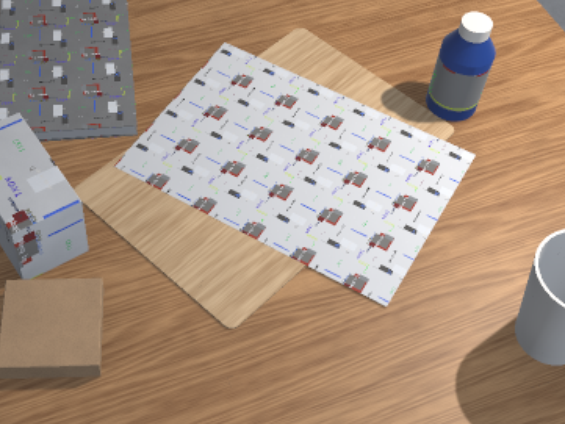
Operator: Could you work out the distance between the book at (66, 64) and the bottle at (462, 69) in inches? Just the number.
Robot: 15.9
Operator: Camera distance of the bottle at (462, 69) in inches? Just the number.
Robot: 36.6
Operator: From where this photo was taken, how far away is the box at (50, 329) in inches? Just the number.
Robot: 30.7
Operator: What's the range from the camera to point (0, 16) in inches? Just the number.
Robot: 39.7
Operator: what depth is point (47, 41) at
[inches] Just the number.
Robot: 39.0
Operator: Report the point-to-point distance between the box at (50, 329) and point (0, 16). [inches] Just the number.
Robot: 15.9
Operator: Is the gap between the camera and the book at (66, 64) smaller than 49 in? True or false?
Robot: True
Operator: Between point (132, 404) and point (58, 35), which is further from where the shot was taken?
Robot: point (58, 35)
